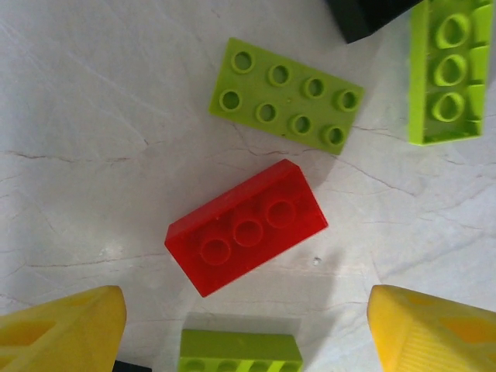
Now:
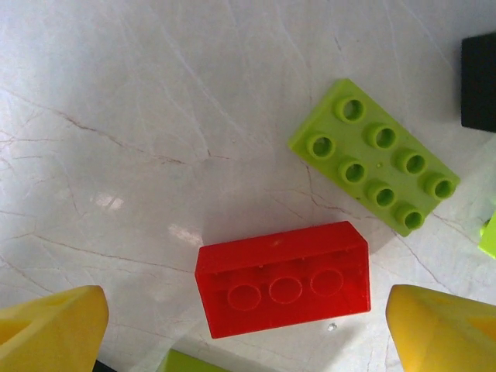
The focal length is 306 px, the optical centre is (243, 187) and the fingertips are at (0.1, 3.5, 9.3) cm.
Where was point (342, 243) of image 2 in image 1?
[279, 174]
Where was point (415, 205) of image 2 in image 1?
[333, 123]
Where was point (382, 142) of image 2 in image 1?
[283, 79]
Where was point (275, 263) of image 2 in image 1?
[229, 211]
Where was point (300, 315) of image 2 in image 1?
[270, 251]
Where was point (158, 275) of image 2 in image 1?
[145, 265]
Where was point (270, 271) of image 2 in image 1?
[230, 221]
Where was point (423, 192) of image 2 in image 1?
[335, 110]
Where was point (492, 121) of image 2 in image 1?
[365, 25]
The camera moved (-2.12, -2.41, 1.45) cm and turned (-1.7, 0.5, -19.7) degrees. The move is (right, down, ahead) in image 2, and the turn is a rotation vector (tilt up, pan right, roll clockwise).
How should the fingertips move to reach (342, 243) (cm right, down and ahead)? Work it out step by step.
Match in image 1: (279, 174)
Lens distortion: small
With the camera's turn undone = (279, 174) rotated by (1.7, -0.5, 19.7) degrees = (280, 178)
Shift in y = 178 - 243 = -65 px
Pixels from centre = 178 - 187 = -9 px
Depth = (focal length * move down - pixels from centre * move ahead) / shift = (306 * (-2.41) - (-9) * 1.45) / (-65) = (-737.46 - (-13.05)) / (-65) = -724.41 / (-65) = 11.1 cm
Right of the camera = (x - centre x) * depth / focal length = (342 - 243) * 11.1 / 306 = 3.6 cm
Down from the camera = (y - centre y) * depth / focal length = (243 - 187) * 11.1 / 306 = 2.0 cm
Offset = (right, down, depth) - fingertips = (3.6, 2.0, 11.1) - (0.1, 3.5, 9.3) = (3.5, -1.5, 1.8) cm
Is that point where the fingertips would close? no
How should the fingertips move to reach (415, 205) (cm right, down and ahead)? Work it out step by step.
Match in image 1: (333, 123)
Lens distortion: small
With the camera's turn undone = (333, 123) rotated by (1.7, -0.5, 19.7) degrees = (348, 148)
Shift in x = 348 - 415 = -67 px
Pixels from centre = 348 - 243 = 105 px
Depth = (focal length * move right - pixels from centre * move ahead) / shift = (306 * (-2.12) - 105 * 1.45) / (-67) = (-648.72 - 152.25) / (-67) = -800.97 / (-67) = 12.0 cm
Right of the camera = (x - centre x) * depth / focal length = (415 - 243) * 12.0 / 306 = 6.7 cm
Down from the camera = (y - centre y) * depth / focal length = (205 - 187) * 12.0 / 306 = 0.7 cm
Offset = (right, down, depth) - fingertips = (6.7, 0.7, 12.0) - (0.1, 3.5, 9.3) = (6.6, -2.8, 2.7) cm
Is that point where the fingertips would close? no
